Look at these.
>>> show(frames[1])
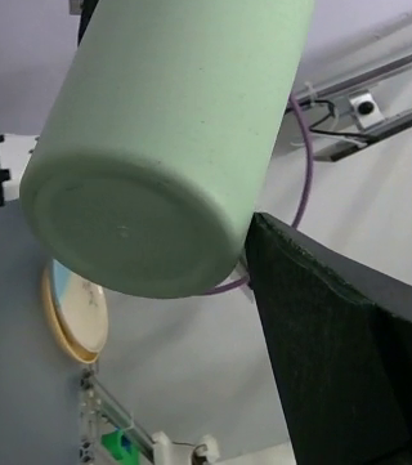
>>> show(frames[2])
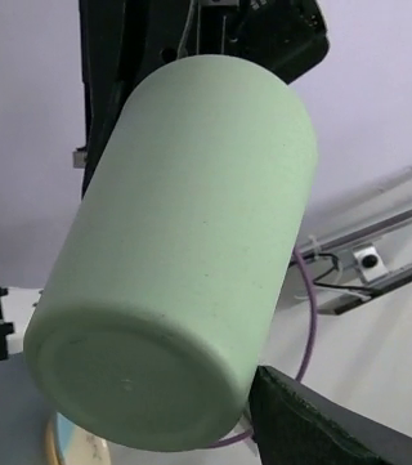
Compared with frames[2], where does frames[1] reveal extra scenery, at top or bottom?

Bottom.

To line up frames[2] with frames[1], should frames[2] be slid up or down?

Up.

